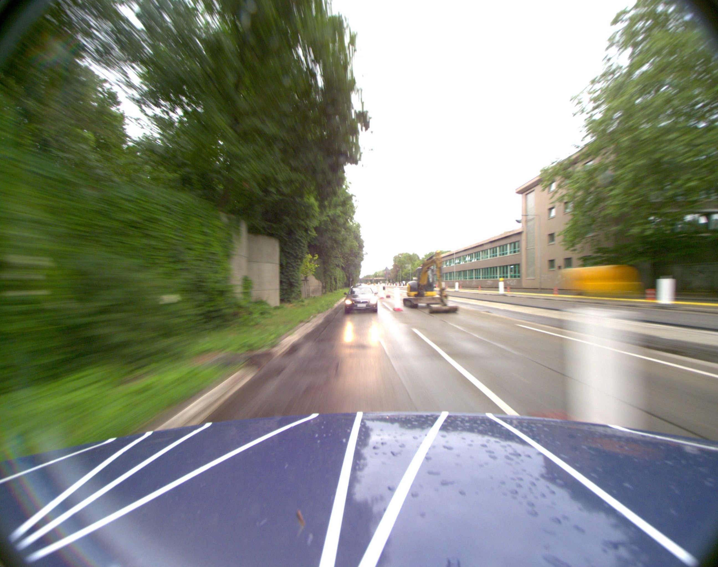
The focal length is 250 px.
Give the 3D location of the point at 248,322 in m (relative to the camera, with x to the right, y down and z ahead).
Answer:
(-3.99, 1.28, 8.98)

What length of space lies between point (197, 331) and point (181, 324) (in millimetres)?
1152

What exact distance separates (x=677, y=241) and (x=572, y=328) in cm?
2492

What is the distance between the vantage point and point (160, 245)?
23.6ft

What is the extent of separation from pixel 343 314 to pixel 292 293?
552 centimetres

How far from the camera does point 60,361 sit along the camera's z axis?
392 cm

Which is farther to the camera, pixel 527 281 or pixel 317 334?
pixel 527 281

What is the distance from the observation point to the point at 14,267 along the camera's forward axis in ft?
10.5

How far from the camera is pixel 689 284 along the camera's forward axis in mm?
23389

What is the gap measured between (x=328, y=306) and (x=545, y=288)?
3597 centimetres

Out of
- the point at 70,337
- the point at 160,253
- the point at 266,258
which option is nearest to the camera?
the point at 70,337

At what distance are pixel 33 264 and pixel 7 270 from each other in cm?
30

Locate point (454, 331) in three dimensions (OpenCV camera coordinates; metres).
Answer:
(3.12, 1.50, 8.34)

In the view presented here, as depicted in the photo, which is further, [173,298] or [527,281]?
[527,281]

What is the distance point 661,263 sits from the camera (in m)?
24.5

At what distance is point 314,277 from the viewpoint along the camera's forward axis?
27350 mm

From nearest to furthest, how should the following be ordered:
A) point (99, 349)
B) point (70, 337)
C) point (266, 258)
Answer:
point (70, 337), point (99, 349), point (266, 258)

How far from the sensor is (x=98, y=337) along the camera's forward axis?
13.7 ft

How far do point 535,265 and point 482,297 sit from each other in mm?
24822

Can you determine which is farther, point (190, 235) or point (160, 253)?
point (190, 235)

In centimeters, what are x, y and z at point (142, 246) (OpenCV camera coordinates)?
(-605, -109, 700)

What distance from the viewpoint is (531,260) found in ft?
131

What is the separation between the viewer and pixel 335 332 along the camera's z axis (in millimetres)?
8734
